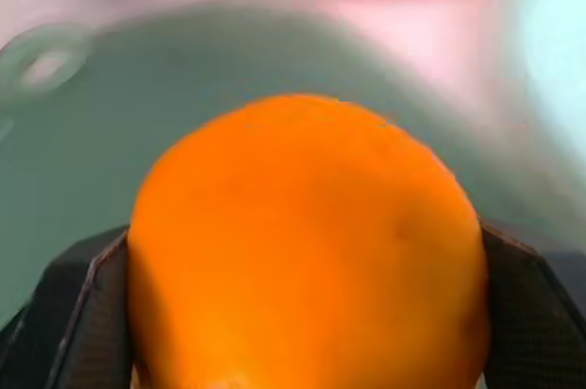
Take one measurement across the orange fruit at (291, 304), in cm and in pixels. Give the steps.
True size ≈ 5.2 cm
Edges: (128, 304), (484, 304)
Apparent size = 484 − 128 = 356 px
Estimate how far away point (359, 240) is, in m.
0.078
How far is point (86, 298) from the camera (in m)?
0.071
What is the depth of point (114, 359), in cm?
7.8
